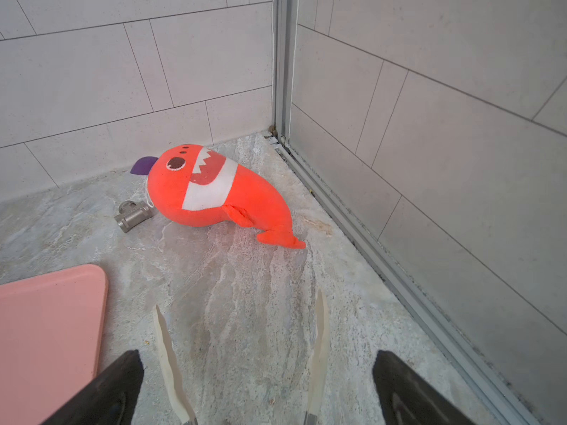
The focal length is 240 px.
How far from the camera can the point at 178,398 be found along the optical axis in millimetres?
203

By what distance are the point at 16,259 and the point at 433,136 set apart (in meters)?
0.55

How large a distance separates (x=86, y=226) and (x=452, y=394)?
48.5 cm

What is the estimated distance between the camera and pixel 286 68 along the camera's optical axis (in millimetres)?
475

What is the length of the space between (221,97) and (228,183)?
0.25 metres

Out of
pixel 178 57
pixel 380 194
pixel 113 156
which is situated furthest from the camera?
pixel 113 156

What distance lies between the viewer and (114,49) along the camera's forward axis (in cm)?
35.1

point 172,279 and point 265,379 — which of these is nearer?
point 265,379

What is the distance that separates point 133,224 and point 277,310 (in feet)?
0.78

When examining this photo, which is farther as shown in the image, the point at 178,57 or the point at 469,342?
the point at 178,57

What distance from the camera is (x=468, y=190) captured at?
267mm

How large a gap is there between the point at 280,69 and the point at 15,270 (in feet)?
1.70

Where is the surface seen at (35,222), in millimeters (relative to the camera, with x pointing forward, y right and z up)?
(331, -391, -13)

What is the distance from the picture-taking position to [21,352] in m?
0.21

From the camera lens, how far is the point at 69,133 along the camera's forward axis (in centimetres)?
37.7

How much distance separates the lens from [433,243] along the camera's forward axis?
0.32 metres

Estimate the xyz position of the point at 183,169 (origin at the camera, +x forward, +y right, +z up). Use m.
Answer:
(0.280, -0.123, 0.048)

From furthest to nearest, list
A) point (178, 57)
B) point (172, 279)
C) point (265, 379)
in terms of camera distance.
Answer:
point (178, 57), point (172, 279), point (265, 379)

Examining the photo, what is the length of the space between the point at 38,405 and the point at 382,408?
11.72 inches

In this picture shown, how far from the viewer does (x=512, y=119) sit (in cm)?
22.5

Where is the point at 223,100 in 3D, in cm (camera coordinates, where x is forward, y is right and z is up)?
(47.5, -12.3, 20.4)

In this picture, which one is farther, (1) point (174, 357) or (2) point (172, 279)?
(2) point (172, 279)

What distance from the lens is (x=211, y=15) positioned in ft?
1.28
